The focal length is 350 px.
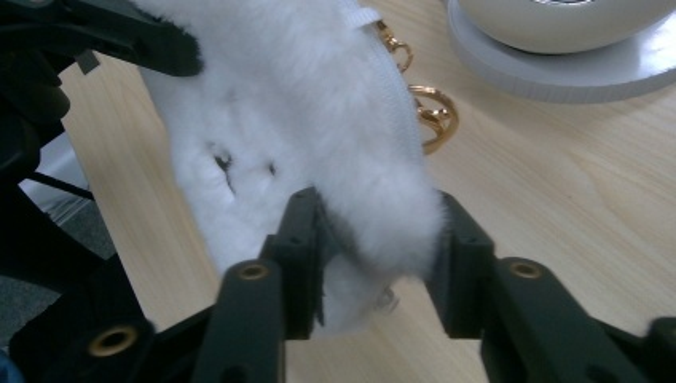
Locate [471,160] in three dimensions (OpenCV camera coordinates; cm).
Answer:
(8.3, -1.9, 21.6)

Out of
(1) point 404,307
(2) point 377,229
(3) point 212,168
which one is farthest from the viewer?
(1) point 404,307

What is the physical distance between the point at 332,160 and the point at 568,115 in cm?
17.6

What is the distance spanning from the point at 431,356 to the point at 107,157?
30.2cm

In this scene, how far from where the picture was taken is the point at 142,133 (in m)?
0.30

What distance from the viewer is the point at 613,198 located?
18.5 centimetres

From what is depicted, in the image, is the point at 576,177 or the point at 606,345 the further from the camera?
the point at 576,177

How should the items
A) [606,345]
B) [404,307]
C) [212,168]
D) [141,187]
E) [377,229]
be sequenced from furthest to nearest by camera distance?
[141,187]
[404,307]
[212,168]
[377,229]
[606,345]

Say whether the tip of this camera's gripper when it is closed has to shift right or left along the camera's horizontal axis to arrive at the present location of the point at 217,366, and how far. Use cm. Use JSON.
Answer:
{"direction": "left", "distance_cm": 2.5}

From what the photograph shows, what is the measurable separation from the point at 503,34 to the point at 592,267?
137mm

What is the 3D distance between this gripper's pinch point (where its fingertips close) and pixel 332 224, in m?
0.02

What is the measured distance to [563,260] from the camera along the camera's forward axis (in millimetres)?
178

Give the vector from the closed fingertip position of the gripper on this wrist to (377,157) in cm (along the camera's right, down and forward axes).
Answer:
(0.2, -1.6, -1.7)

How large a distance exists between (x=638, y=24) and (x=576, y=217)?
0.10 metres

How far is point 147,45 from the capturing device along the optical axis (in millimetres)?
123

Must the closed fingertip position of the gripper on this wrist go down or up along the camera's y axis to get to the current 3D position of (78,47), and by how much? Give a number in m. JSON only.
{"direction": "up", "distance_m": 0.057}

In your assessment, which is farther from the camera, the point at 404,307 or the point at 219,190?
the point at 404,307

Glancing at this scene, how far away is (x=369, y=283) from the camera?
0.330ft

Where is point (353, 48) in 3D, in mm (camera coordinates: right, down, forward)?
(5, -48, 115)

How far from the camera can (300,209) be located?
92mm

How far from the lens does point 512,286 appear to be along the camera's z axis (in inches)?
2.57

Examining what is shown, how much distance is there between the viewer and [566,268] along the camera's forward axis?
176 mm

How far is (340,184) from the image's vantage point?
11.2 cm

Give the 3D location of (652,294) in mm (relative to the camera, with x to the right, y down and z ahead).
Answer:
(149, 49, 163)

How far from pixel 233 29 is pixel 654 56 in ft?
0.78

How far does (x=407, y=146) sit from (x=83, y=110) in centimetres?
37.2

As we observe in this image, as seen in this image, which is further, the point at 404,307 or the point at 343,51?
the point at 404,307
